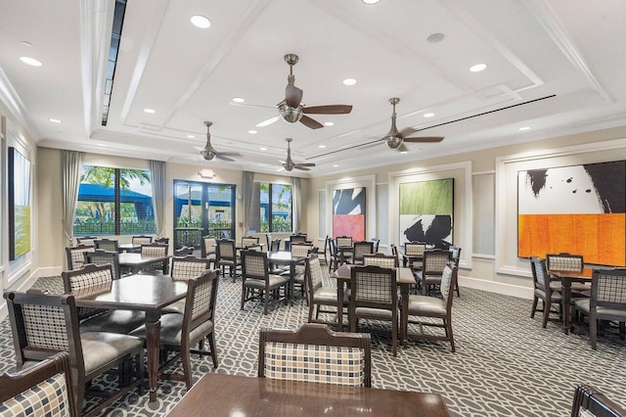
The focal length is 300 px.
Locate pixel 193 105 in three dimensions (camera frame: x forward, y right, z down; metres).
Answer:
(4.83, -1.92, -1.66)

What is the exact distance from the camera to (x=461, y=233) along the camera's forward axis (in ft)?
22.4

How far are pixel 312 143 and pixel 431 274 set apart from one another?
402 centimetres

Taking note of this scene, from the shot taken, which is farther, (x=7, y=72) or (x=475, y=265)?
(x=475, y=265)

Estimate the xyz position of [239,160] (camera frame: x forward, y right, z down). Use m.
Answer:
(8.84, -2.17, -1.42)

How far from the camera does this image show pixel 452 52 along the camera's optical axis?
10.4 feet

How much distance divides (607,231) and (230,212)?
8.98m

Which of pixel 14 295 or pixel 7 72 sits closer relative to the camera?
pixel 14 295

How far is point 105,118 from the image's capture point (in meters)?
5.58

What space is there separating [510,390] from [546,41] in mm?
3261

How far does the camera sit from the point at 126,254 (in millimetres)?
5195

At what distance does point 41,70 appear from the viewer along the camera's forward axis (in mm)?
3369

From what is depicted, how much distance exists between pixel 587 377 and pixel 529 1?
11.0 ft

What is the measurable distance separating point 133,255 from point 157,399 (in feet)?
10.3

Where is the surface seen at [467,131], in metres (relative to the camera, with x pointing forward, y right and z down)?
(5.83, 2.99, -1.49)

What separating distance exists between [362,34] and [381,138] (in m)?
3.97

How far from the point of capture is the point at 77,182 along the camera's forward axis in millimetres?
7176

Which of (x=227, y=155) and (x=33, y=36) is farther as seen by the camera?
(x=227, y=155)

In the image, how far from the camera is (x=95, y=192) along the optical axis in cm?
768

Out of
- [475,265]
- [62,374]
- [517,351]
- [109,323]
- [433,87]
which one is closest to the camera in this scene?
[62,374]

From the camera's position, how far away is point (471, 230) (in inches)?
259

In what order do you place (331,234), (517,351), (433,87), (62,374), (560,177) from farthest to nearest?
(331,234)
(560,177)
(433,87)
(517,351)
(62,374)

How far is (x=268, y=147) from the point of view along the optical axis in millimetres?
7828
